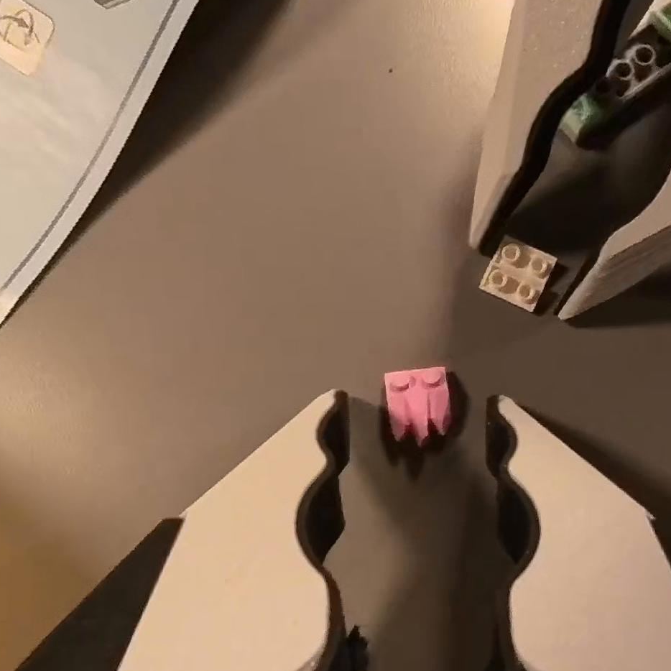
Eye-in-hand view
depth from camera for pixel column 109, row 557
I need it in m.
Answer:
0.148 m
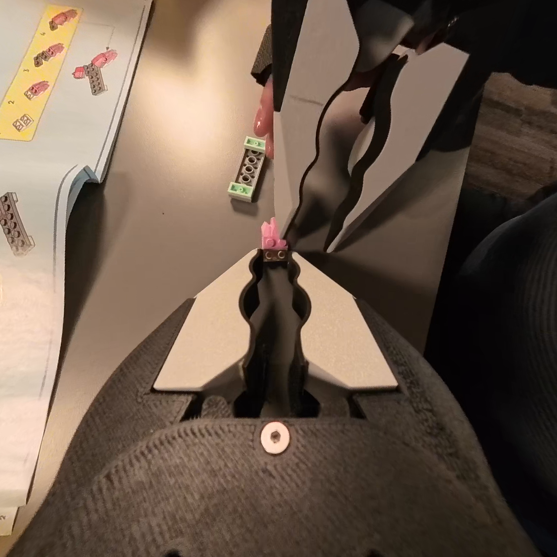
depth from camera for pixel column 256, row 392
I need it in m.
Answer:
0.132 m
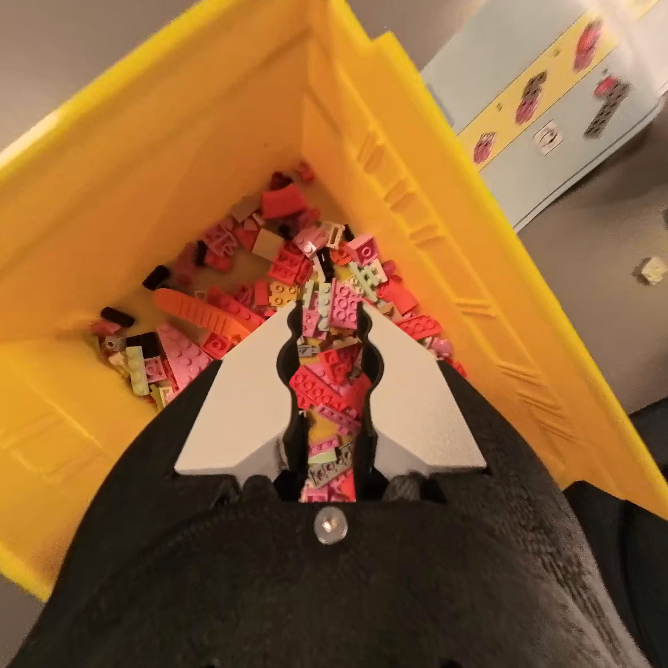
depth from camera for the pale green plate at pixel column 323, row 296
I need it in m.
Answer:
0.188 m
